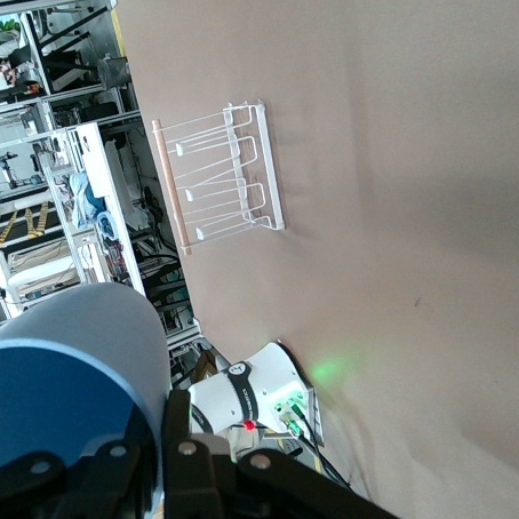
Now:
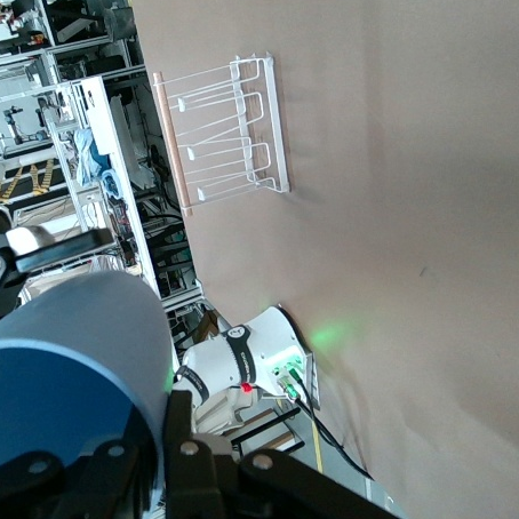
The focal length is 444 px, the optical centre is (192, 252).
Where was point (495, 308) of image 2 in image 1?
[489, 334]
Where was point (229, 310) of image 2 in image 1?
[228, 348]
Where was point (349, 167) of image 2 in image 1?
[341, 204]
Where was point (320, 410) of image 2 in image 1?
[324, 447]
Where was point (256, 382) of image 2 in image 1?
[259, 419]
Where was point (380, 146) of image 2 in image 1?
[369, 184]
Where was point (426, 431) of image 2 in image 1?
[432, 462]
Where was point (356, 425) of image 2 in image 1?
[361, 460]
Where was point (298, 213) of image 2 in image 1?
[294, 249]
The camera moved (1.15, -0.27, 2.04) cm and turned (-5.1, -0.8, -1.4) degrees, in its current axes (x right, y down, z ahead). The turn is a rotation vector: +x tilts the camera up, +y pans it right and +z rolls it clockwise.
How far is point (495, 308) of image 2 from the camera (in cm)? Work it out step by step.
Same point in image 1: (489, 334)
Lens distortion: small
Without the rotation = (489, 334) rotated by (5.1, 0.8, 1.4) degrees = (492, 302)
Shift in y = 302 - 308 = -6 px, too small to triangulate
Estimated depth ~ 46.6 cm
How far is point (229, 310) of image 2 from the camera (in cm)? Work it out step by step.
Same point in image 1: (228, 348)
Lens distortion: small
Without the rotation = (228, 348) rotated by (5.1, 0.8, 1.4) degrees = (232, 308)
Shift in x = 232 - 229 = 3 px, too small to triangulate
Estimated depth ~ 142.8 cm
